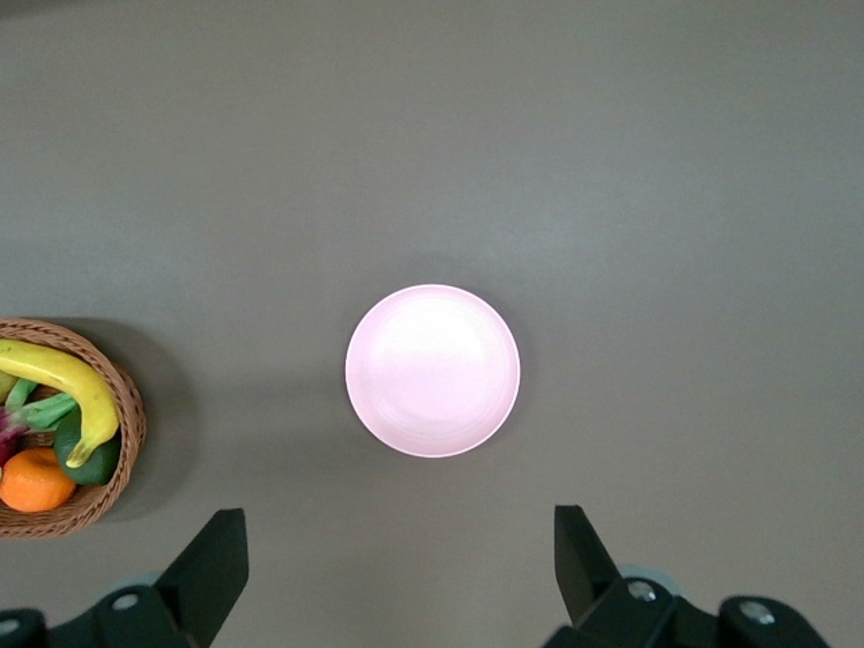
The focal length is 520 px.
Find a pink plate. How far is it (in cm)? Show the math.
Location: (434, 357)
Edge pixels: (346, 371), (519, 371)
Span in the image = 519 − 346 = 173 px
Real span ≈ 19.5 cm
Distance = focal length × real span ÷ span in the image = 520 × 19.5 ÷ 173 = 58.6 cm
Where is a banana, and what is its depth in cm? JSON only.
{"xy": [37, 363], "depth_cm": 56.4}
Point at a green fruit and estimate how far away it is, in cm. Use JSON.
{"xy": [97, 471], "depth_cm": 56.4}
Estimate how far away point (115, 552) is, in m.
0.64
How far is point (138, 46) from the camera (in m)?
0.60
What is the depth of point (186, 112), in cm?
60.3
